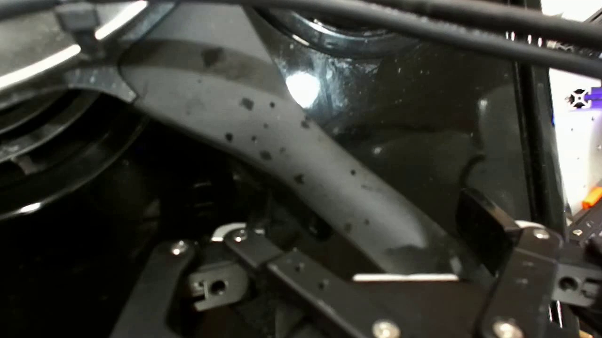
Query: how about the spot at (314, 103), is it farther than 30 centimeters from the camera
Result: no
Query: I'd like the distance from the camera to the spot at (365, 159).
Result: 23.7 centimeters
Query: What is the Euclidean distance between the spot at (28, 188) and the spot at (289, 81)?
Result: 14.9 centimeters
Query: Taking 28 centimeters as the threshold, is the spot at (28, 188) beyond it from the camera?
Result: no
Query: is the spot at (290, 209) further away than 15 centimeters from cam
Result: yes
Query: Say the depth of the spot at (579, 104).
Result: 41.6 centimeters
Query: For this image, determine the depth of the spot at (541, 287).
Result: 8.5 centimeters
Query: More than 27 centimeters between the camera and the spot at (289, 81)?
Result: no
